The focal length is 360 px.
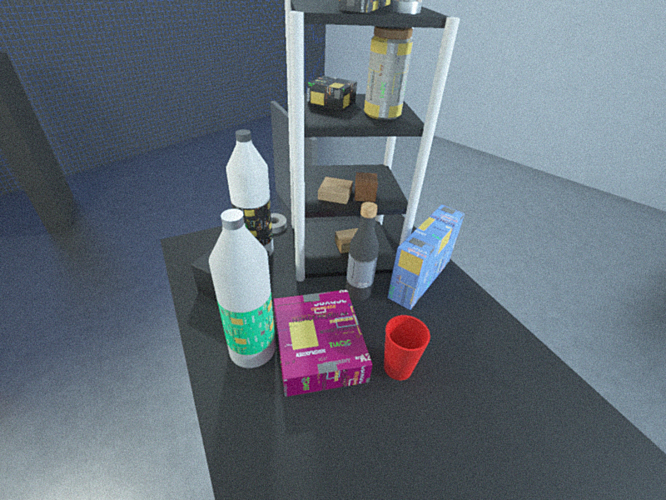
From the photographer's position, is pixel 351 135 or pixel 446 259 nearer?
pixel 351 135

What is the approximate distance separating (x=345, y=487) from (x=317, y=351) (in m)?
0.207

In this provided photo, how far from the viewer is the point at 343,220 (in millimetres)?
1062

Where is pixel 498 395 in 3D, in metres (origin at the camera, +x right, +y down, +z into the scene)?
(0.298, 0.262, 0.655)

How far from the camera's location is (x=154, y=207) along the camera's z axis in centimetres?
265.2

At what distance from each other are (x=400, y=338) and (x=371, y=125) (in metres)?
0.399

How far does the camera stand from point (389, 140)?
0.890 meters

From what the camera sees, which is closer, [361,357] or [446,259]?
[361,357]

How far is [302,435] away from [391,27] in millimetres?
687

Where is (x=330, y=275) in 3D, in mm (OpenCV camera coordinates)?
(-5, 61, 872)

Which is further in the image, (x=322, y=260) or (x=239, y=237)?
(x=322, y=260)

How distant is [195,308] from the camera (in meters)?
0.778

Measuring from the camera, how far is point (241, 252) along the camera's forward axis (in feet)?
1.718

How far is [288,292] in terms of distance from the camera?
82.9 centimetres

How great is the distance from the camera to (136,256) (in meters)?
2.236

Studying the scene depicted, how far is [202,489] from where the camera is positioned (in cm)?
129.4

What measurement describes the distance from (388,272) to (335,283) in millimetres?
138

